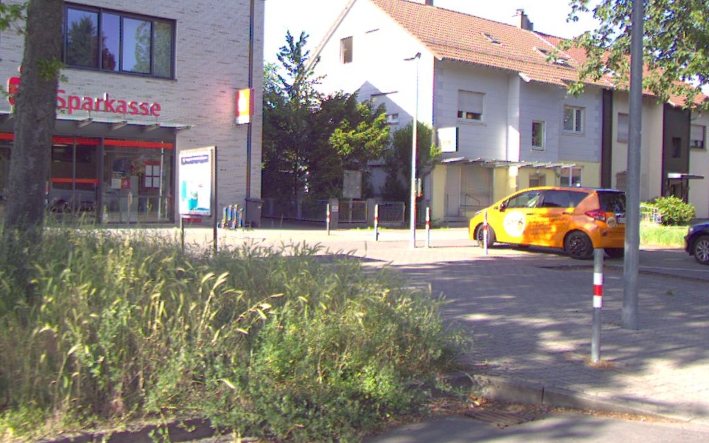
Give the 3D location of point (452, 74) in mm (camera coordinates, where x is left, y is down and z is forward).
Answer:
(-4018, -5909, 28934)

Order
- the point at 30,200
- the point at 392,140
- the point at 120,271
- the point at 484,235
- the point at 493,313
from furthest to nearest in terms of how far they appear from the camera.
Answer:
1. the point at 392,140
2. the point at 484,235
3. the point at 493,313
4. the point at 30,200
5. the point at 120,271

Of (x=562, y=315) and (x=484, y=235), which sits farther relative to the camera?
(x=484, y=235)

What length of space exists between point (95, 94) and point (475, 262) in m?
11.8

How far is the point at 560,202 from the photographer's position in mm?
16283

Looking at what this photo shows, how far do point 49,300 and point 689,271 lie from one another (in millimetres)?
12689

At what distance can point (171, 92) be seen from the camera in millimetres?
20528

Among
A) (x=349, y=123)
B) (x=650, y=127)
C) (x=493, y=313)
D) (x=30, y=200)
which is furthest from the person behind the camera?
(x=650, y=127)

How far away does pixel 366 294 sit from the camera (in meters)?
5.97

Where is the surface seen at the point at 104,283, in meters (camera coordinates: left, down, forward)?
(1.69, 0.40, 4.44)

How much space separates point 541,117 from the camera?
32.0 metres

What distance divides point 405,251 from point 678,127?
3031 centimetres

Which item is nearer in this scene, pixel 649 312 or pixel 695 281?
pixel 649 312

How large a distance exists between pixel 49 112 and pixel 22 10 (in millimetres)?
963

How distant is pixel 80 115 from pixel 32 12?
13290mm

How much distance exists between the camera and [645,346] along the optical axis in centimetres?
729

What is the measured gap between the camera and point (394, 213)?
29.1m

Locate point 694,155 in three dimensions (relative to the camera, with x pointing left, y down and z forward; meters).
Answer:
(-19.55, -3.74, 42.73)

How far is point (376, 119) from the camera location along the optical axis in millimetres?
25699

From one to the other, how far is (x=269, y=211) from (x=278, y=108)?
407cm

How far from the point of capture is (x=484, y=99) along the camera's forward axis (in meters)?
30.3

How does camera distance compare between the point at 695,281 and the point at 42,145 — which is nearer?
the point at 42,145

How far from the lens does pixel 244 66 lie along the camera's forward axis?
22236 millimetres
